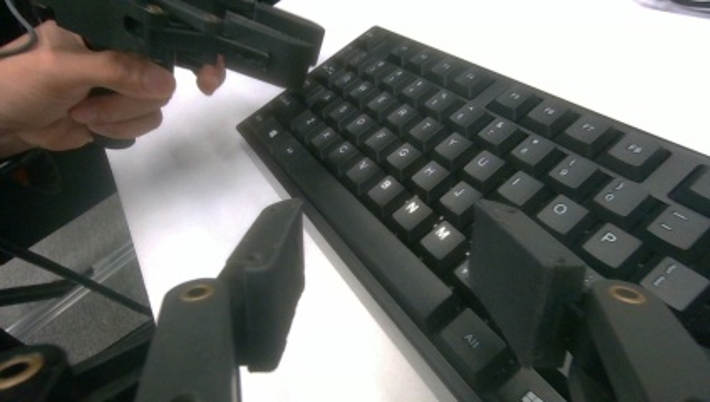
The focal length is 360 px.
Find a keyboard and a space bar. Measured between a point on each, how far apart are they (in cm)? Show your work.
Keyboard: at (412, 136), depth ≈ 18.6 cm
Space bar: at (417, 288), depth ≈ 13.8 cm
Gap across the image ≈ 6.7 cm
Depth gap = 18.6 - 13.8 = 4.8 cm
Distance = sqrt(gap across the image^2 + depth gap^2) = sqrt(6.7^2 + 4.8^2) = 8.2 cm
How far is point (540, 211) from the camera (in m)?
0.142
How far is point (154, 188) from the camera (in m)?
0.259
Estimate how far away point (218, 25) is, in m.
0.158
